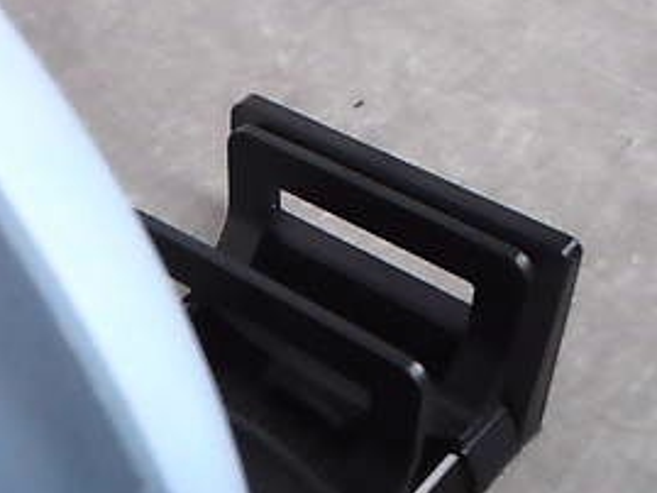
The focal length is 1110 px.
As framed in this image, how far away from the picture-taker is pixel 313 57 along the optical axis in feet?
1.705

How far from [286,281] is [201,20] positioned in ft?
0.709

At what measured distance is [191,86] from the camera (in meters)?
0.504

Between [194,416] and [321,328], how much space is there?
19.7 centimetres

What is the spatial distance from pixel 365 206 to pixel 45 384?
8.44 inches

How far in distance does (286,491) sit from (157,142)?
20.5 cm

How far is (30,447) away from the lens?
0.435ft

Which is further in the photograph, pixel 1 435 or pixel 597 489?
pixel 597 489

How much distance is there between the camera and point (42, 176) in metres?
0.083

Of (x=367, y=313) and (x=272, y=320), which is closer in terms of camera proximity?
(x=272, y=320)

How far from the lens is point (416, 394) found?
0.278 m

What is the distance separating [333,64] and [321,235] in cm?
16.6

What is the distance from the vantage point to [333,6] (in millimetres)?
552

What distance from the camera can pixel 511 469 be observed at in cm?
34.8

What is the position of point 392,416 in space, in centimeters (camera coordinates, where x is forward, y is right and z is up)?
(29.0, 1.7, -4.5)

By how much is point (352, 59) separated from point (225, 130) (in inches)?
2.94

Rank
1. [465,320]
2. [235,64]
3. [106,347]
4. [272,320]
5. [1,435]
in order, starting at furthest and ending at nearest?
[235,64] → [465,320] → [272,320] → [1,435] → [106,347]

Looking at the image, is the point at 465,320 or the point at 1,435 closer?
the point at 1,435

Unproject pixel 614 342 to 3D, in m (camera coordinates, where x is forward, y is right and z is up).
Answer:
(0.389, 0.098, -0.034)

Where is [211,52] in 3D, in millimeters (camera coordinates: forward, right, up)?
(524, -55, 90)

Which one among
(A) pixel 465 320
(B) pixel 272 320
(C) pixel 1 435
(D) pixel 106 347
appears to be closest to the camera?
(D) pixel 106 347

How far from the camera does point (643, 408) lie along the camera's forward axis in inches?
14.43

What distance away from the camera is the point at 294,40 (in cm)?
53.1
